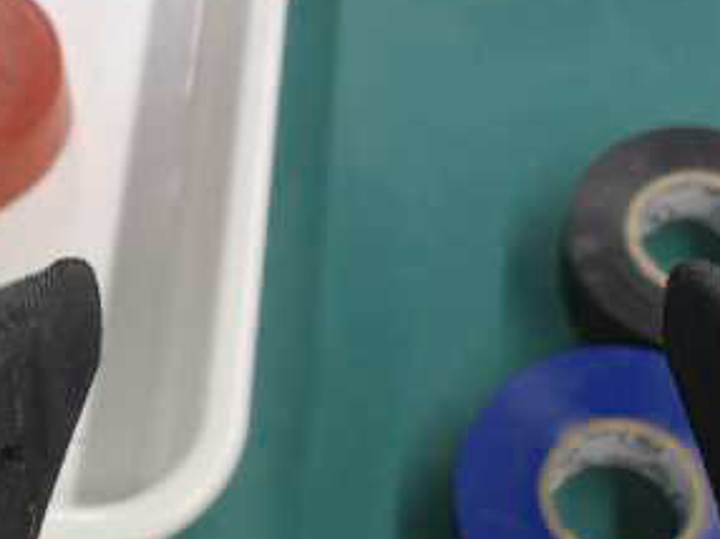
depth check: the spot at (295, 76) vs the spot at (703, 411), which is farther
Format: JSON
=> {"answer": "spot at (295, 76)"}
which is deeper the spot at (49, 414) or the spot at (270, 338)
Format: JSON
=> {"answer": "spot at (270, 338)"}
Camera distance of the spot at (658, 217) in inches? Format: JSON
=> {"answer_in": 16.2}
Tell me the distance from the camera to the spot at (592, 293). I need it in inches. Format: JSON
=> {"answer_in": 15.3}
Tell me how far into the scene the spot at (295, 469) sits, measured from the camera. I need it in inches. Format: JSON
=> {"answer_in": 15.0}
